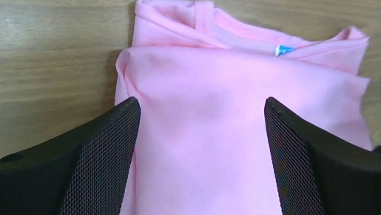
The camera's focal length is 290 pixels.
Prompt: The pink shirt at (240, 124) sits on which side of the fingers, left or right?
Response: right

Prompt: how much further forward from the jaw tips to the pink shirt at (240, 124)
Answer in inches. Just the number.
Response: 1.1

